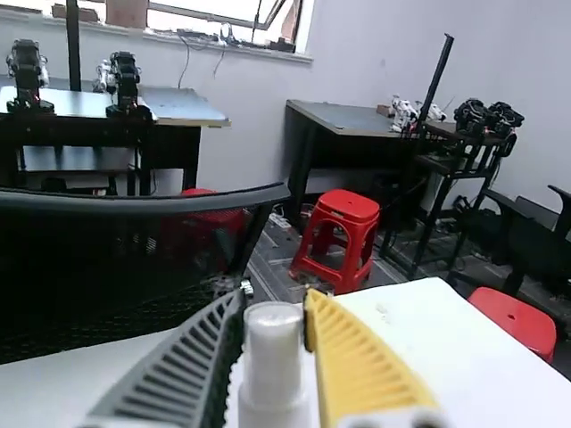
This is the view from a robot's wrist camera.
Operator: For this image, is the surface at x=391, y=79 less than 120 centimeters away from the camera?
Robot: No.
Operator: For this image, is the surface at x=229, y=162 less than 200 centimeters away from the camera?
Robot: No.
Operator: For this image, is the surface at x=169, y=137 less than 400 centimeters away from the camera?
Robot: Yes.
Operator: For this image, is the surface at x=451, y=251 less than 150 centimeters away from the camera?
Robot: No.
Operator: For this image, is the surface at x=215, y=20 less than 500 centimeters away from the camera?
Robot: Yes.
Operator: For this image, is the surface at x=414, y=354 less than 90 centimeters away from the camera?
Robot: Yes.
